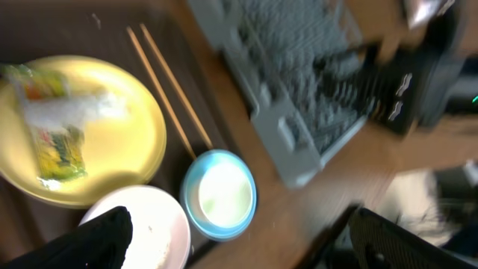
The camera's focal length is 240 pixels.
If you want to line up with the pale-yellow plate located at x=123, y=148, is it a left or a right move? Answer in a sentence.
The pale-yellow plate located at x=123, y=148 lies to the gripper's left.
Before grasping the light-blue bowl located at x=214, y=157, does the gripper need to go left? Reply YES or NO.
YES.
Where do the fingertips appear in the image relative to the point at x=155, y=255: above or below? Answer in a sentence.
In the image, the fingertips are above the point at x=155, y=255.
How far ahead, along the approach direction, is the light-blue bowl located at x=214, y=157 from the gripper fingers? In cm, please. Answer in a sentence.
Moving straight along its axis, the tool tip reaches the level of the light-blue bowl located at x=214, y=157 after 23.7 cm.
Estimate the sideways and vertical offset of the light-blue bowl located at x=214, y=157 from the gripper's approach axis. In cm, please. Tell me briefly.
Move 3.8 cm to the left and 11.5 cm down.
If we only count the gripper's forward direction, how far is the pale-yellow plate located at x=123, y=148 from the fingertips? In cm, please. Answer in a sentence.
The gripper's remaining advance to be level with the pale-yellow plate located at x=123, y=148 is 21.3 cm.
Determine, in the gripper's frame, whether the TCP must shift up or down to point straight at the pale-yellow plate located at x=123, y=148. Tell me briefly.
Shift down.
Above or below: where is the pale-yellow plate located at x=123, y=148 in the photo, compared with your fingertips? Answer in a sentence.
The pale-yellow plate located at x=123, y=148 appears above the fingertips in the photo.
